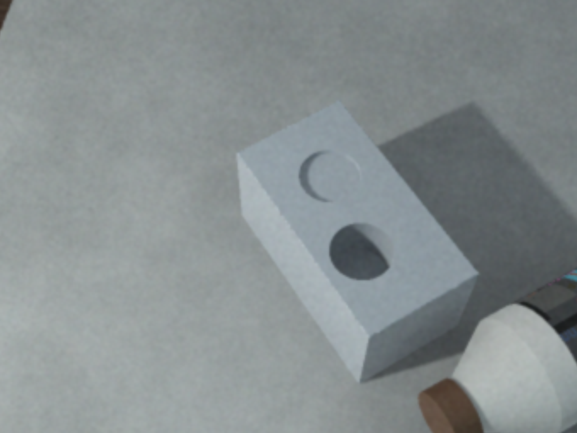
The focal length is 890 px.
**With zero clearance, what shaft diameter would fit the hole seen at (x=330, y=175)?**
Around 1 inch

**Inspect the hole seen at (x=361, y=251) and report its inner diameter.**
Around 1 inch

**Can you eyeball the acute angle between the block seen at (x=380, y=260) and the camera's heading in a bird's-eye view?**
Around 32 degrees

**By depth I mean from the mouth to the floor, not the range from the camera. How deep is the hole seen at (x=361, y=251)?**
Around 1 inch

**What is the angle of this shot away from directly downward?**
Around 31 degrees

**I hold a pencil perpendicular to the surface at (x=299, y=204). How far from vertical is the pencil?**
Around 1 degree

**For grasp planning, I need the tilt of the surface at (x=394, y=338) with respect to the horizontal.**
Around 90 degrees

